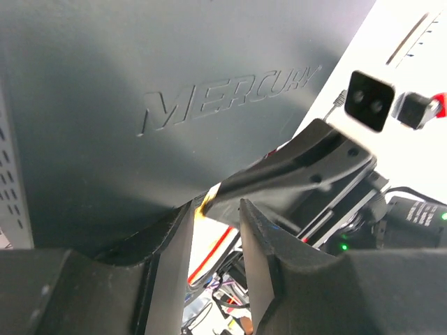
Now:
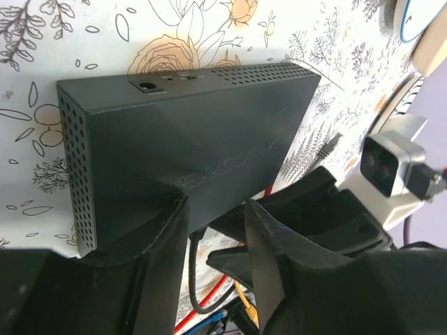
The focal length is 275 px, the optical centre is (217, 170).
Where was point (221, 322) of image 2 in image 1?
[218, 276]
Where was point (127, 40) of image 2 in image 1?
out of view
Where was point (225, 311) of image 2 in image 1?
[222, 266]
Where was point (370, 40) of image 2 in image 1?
out of view
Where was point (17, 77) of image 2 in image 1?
out of view
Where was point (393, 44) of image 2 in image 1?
out of view
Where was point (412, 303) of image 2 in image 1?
on the gripper
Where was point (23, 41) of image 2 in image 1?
out of view
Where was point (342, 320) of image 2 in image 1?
on the gripper
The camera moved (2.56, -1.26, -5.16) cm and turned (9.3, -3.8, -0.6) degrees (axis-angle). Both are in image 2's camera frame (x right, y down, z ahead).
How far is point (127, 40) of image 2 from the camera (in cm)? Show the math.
In image 1: out of view, so can't triangulate
Estimated depth ≈ 10.4 cm
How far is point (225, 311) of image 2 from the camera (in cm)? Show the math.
In image 1: (222, 266)
Lens distortion: small
Corrected for the turn = (222, 266) rotated by (-9.3, 3.8, 0.6) degrees = (240, 320)
Disparity in x = 240 - 225 = 15 px
Pixels from centre = 240 - 217 = 23 px
Depth = (focal length * move right - pixels from centre * move ahead) / disparity = (275 * 2.56 - 23 * (-5.16)) / 15 = (704 - (-118.68)) / 15 = 822.68 / 15 = 54.8 cm
